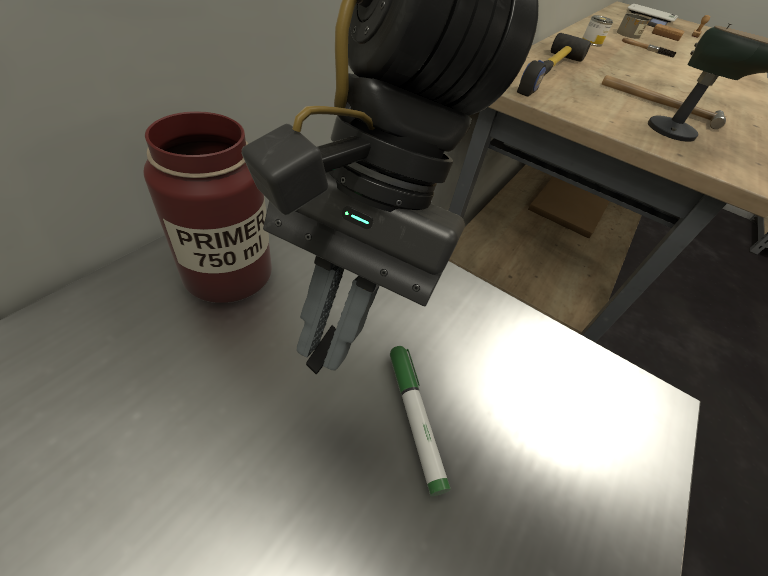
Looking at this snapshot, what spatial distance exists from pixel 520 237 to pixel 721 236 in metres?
1.555

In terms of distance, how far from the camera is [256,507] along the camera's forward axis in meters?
0.296

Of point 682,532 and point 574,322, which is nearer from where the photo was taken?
point 682,532

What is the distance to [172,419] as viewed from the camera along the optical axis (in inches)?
13.00

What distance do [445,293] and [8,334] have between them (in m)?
0.437

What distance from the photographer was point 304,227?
0.761ft

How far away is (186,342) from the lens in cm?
38.0

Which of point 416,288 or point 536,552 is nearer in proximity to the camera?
point 416,288

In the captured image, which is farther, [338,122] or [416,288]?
[416,288]

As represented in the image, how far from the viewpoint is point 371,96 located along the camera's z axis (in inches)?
7.26

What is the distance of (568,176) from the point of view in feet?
3.432

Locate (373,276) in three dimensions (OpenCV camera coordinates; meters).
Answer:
(-0.006, -0.007, 0.230)

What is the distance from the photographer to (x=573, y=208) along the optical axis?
173.1 cm

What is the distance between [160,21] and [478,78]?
13.04 inches

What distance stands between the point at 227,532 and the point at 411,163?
0.284 meters

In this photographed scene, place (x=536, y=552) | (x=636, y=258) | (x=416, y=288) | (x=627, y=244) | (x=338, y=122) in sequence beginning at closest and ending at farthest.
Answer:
(x=338, y=122), (x=416, y=288), (x=536, y=552), (x=627, y=244), (x=636, y=258)

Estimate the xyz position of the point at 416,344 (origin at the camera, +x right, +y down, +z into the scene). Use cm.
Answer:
(3.5, 6.0, 41.5)

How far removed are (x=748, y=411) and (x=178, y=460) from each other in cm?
194.3

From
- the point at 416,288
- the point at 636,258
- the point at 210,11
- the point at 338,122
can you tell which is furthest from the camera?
the point at 636,258

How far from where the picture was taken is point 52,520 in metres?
0.274

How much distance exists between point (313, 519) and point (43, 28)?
42.2cm

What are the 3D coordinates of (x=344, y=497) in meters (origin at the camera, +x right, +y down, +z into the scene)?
(-0.031, 0.165, 0.308)

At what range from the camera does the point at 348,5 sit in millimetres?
171
